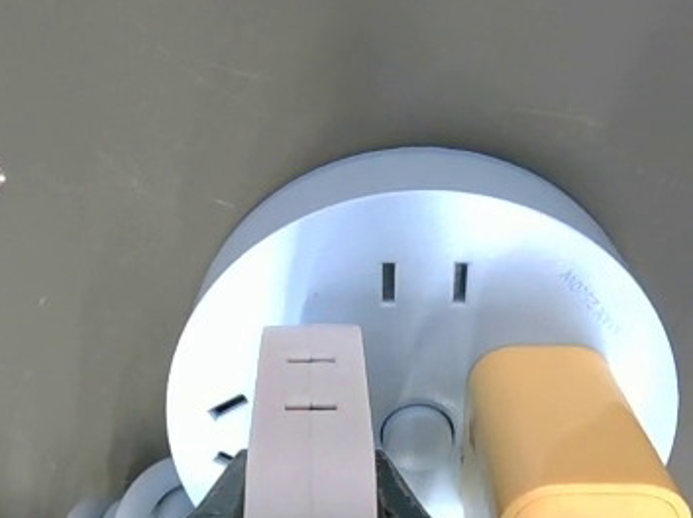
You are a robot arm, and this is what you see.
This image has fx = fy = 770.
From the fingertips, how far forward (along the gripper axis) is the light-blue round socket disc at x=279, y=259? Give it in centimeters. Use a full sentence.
Moving straight along its axis, the tool tip reaches the level of the light-blue round socket disc at x=279, y=259 after 2.1 cm.
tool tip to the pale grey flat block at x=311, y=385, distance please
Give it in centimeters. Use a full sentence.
Measured from the fingertips, the pale grey flat block at x=311, y=385 is 3.9 cm away.
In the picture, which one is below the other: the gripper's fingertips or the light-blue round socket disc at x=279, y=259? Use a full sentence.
The gripper's fingertips appear below the light-blue round socket disc at x=279, y=259 in the picture.
